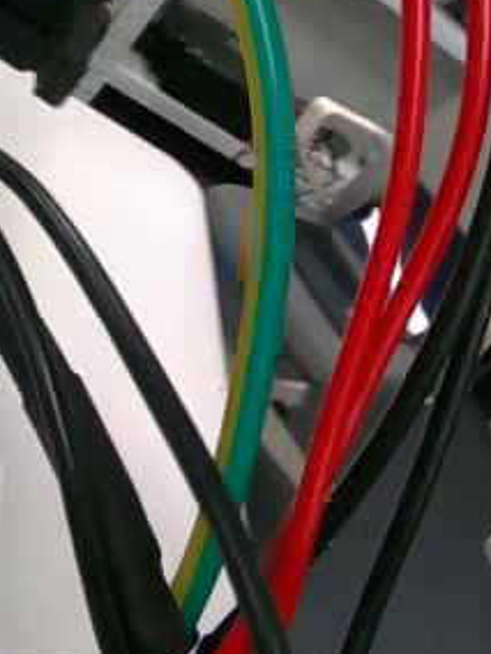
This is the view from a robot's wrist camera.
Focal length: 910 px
<question>how far the point at 489,574 from the point at 190,240
(A) 387 cm
(B) 190 cm</question>
<answer>(B)</answer>
<question>Identify whichever of the point at 14,475 and the point at 489,574 lies farther from the camera.
(A) the point at 14,475
(B) the point at 489,574</question>
<answer>(B)</answer>
<question>Do you think the point at 134,298 or the point at 139,58 is closer to the camera?
(A) the point at 139,58
(B) the point at 134,298</question>
<answer>(B)</answer>
<question>Depth estimate for the point at 190,240, please.
(A) 57 cm
(B) 87 cm
(C) 37 cm</question>
<answer>(B)</answer>
<question>camera to the point at 51,31 distance pls
(A) 57 cm
(B) 34 cm
(C) 20 cm</question>
<answer>(B)</answer>
<question>Depth estimate for the point at 35,109, please.
(A) 86 cm
(B) 263 cm
(C) 150 cm</question>
<answer>(A)</answer>
<question>how far is the point at 35,109 from the point at 51,31 in real life
(A) 54 cm
(B) 95 cm
(C) 167 cm
(D) 31 cm</question>
<answer>(A)</answer>
